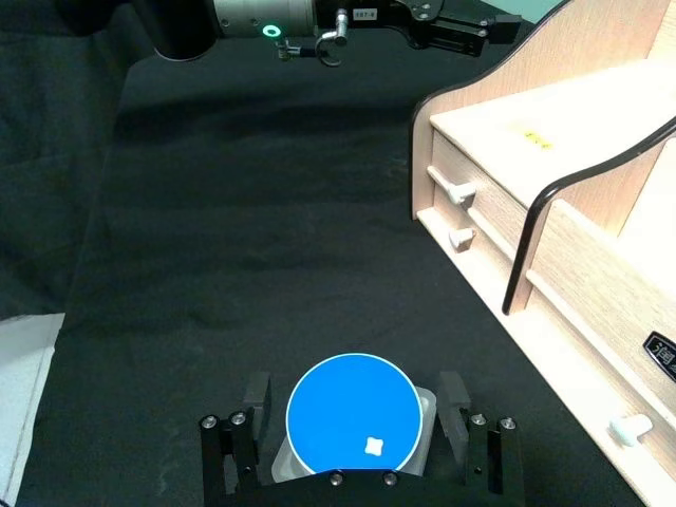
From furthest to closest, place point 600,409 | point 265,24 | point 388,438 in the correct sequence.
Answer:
point 265,24 > point 600,409 > point 388,438

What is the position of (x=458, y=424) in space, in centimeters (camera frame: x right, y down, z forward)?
(4.2, 5.8, 14.0)

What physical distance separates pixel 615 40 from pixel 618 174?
0.148m

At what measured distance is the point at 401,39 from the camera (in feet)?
2.005

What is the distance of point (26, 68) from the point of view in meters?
0.700

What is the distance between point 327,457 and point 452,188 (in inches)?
6.69

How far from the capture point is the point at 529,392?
0.218m

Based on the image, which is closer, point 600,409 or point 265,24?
point 600,409

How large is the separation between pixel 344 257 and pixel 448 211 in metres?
0.080

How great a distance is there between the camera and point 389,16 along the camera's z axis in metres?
0.309

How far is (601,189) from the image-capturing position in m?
0.193

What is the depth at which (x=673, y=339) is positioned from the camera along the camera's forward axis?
14.6 cm

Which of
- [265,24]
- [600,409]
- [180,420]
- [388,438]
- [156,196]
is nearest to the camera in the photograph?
[388,438]

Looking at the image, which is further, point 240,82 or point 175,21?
point 240,82

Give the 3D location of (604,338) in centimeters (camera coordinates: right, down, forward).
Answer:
(11.8, 3.7, 18.0)

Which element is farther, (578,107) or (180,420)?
(578,107)

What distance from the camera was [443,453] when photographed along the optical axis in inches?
7.94

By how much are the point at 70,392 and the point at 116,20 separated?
0.703m

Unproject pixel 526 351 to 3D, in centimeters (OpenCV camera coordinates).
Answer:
(10.7, 5.4, 23.1)

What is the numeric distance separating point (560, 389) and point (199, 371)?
20.0 centimetres

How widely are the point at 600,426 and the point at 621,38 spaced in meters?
0.248

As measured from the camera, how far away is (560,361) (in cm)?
21.9

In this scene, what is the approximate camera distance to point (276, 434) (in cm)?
21.9
